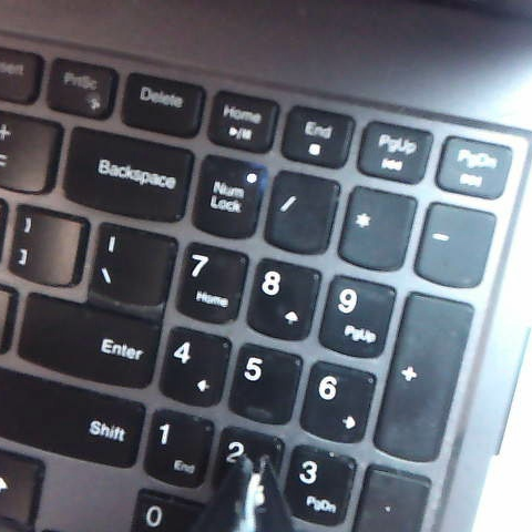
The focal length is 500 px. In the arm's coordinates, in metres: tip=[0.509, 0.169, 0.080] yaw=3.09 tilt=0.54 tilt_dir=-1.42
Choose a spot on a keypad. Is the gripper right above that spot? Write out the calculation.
Keypad: pixel (268, 333)
Spot straight below the gripper: (262, 436)
Gap right in the image ≈ 0.001 m
Gap up in the image ≈ 0.022 m
Image right, in the arm's axes = (cos(yaw), sin(yaw)) = (cos(3.09), sin(3.09)) = (-0.999, 0.052)
Image up, in the arm's axes = (-sin(yaw), cos(yaw)) = (-0.052, -0.999)
Move = gap right × image right + gap up × image up = 0.001 × (-0.999, 0.052) + 0.022 × (-0.052, -0.999) = (-0.002, -0.022) m
New position = tip + move = (0.509, 0.169) + (-0.002, -0.022) = (0.507, 0.147) m
Length of the move = √((-0.002)² + (-0.022)²) = 0.022 m
Lined up (within 0.02 m)? 0.022 ≥ 0.02, so no
